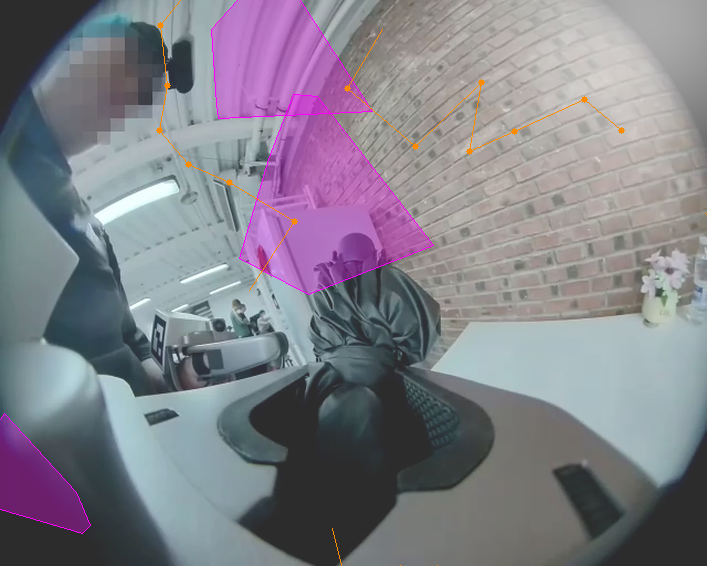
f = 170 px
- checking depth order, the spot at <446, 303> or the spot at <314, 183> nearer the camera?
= spot at <446, 303>
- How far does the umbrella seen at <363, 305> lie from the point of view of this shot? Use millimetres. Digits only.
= 97
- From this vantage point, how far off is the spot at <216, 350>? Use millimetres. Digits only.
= 126
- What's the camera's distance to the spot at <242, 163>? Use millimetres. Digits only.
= 1541
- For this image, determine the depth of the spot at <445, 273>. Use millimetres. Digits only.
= 728
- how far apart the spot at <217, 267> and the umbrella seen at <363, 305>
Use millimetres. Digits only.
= 4451
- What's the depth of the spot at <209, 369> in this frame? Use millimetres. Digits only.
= 117
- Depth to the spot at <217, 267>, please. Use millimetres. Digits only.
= 3250
